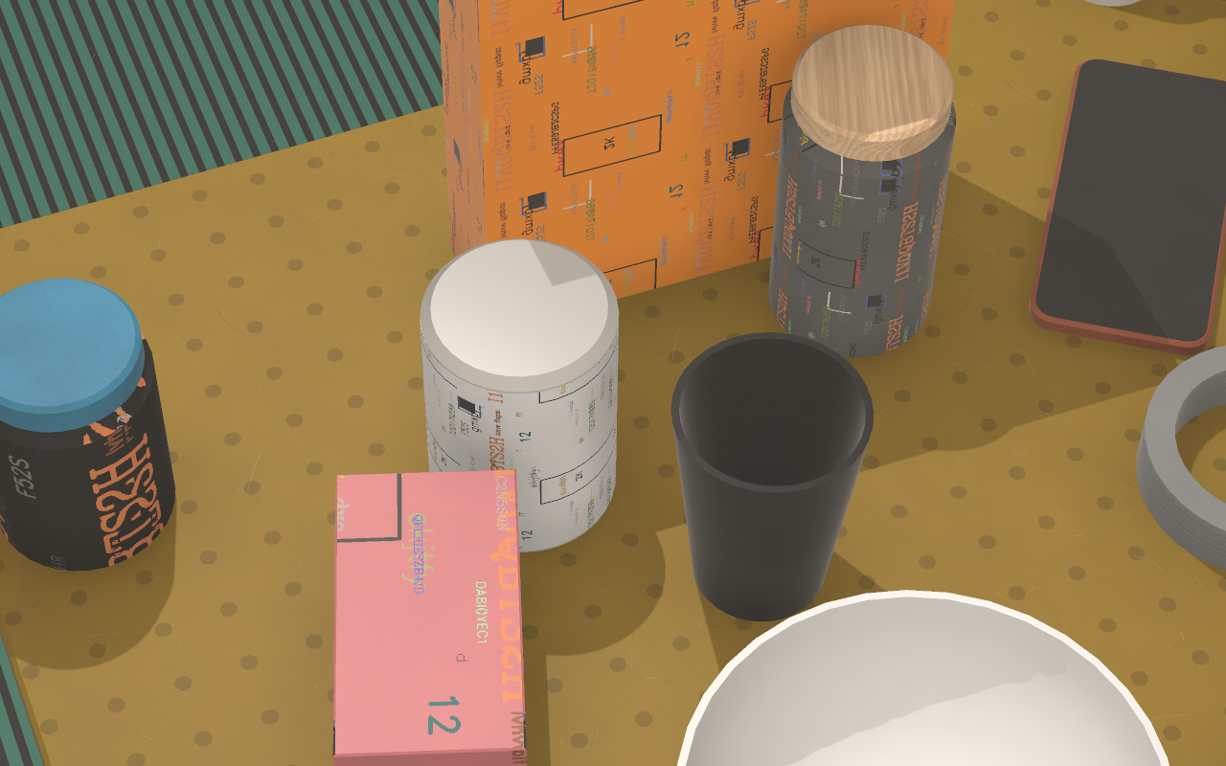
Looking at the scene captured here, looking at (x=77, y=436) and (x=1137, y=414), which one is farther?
(x=1137, y=414)

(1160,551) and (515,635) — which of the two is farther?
(1160,551)

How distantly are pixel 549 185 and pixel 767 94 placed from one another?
9.4 centimetres

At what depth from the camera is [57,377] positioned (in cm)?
111.2

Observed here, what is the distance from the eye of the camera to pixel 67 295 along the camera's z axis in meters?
1.14

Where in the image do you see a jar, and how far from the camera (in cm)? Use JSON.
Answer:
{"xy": [79, 428], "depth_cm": 111.7}

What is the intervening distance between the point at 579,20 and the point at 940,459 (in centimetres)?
23.7

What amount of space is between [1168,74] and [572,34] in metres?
0.33

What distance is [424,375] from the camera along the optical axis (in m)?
1.15

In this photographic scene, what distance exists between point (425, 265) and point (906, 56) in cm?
23.4

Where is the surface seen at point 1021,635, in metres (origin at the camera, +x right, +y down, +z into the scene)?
(0.149, 0.092, 1.106)

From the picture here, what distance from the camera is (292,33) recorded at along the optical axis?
2.56 metres

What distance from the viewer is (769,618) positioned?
3.845 feet

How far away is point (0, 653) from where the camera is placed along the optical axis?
2.17m

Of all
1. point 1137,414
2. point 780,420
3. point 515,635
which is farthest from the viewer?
point 1137,414

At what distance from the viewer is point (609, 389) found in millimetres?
1142

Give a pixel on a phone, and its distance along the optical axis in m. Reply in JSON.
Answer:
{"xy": [1136, 210], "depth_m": 1.296}

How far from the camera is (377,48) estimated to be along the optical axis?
2546 mm

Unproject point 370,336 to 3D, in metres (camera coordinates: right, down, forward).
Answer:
(-0.101, -0.019, 1.259)
